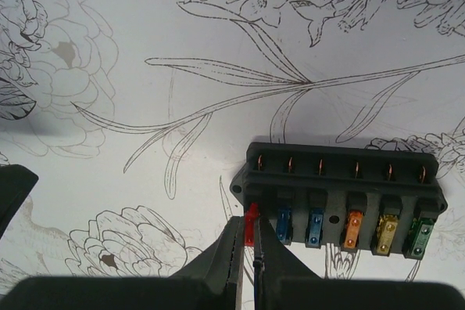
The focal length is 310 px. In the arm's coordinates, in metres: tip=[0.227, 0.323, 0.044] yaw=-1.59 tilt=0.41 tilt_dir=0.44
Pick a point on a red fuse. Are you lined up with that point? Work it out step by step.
Red fuse: at (252, 213)
Where the gripper would land: (246, 210)
Offset right in the picture ≈ 0.005 m
Offset up in the picture ≈ 0.004 m
Picture right, in the arm's axes = (cos(yaw), sin(yaw)) = (cos(-1.59), sin(-1.59)) = (-0.019, -1.000)
Picture up, in the arm's axes = (-sin(yaw), cos(yaw)) = (1.000, -0.019)
Move = offset right * picture right + offset up * picture up = 0.005 * (-0.019, -1.000) + 0.004 * (1.000, -0.019) = (0.004, -0.005) m
New position = tip + move = (0.227, 0.323) + (0.004, -0.005) = (0.231, 0.318) m
Length of the move = sqrt(0.004^2 + (-0.005)^2) = 0.006 m
Lined up (within 0.02 m)? 0.006 < 0.02, so yes
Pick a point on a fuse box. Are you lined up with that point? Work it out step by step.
Fuse box: at (377, 201)
Where the gripper would land: (246, 210)
Offset right in the picture ≈ 0.064 m
Offset up in the picture ≈ 0.010 m
Picture right, in the arm's axes = (cos(yaw), sin(yaw)) = (cos(-1.59), sin(-1.59)) = (-0.019, -1.000)
Picture up, in the arm's axes = (-sin(yaw), cos(yaw)) = (1.000, -0.019)
Move = offset right * picture right + offset up * picture up = 0.064 * (-0.019, -1.000) + 0.010 * (1.000, -0.019) = (0.009, -0.064) m
New position = tip + move = (0.227, 0.323) + (0.009, -0.064) = (0.236, 0.259) m
Length of the move = sqrt(0.009^2 + (-0.064)^2) = 0.065 m
Lined up (within 0.02 m)? 0.065 >= 0.02, so no
